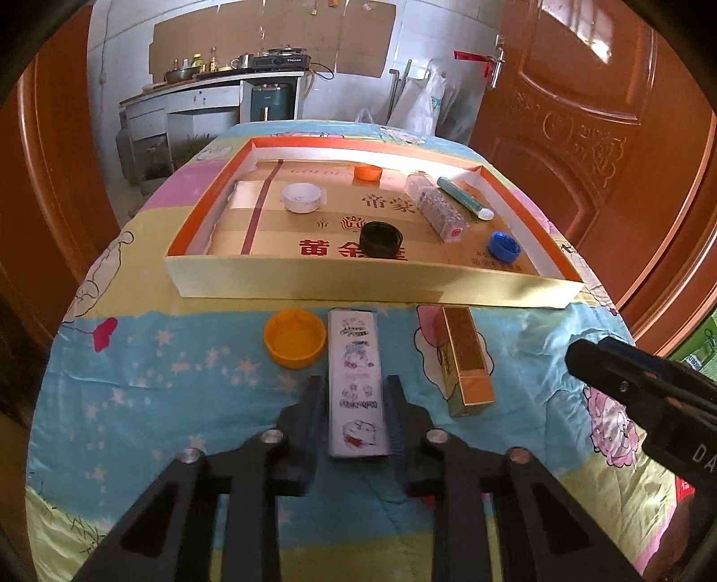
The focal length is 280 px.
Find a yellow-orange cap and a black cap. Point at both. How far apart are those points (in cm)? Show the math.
Yellow-orange cap: at (295, 338), depth ≈ 13.4 cm
Black cap: at (381, 240), depth ≈ 18.9 cm
Difference across the image ≈ 8.0 cm
Depth difference = 18.9 - 13.4 = 5.5 cm
Straight-line distance = √(difference across the image² + depth difference²) = √(8.0² + 5.5²) = 9.7 cm
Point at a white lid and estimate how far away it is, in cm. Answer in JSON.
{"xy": [301, 198], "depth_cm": 20.0}
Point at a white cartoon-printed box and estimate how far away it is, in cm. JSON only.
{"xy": [356, 376], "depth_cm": 12.3}
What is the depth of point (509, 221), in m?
0.259
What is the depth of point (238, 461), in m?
0.064
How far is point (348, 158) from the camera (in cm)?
29.4
